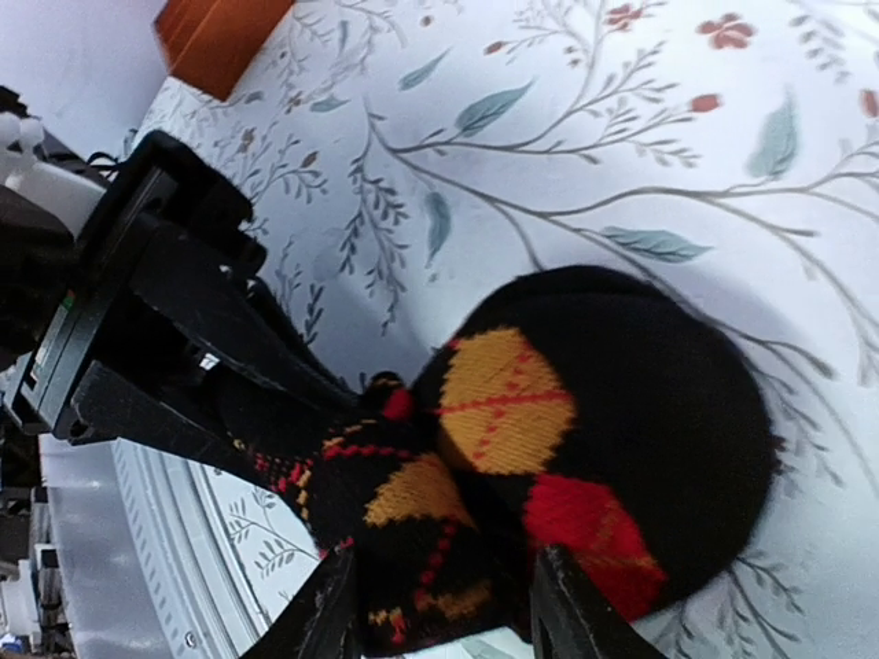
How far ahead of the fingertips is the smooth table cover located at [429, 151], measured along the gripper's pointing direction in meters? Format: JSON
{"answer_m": 0.111}
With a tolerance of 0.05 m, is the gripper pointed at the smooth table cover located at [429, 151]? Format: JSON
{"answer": false}
